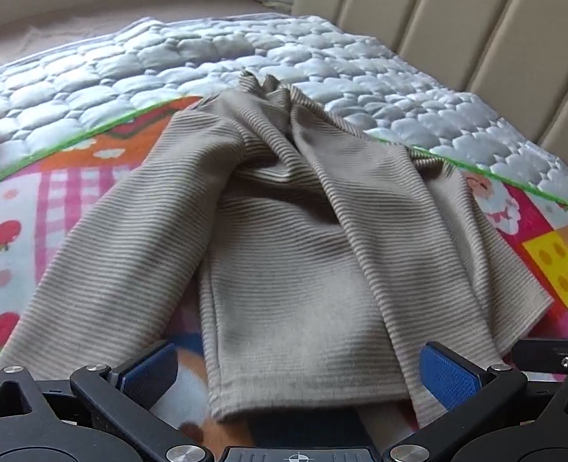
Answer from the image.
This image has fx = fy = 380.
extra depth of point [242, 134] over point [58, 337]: 0.134 m
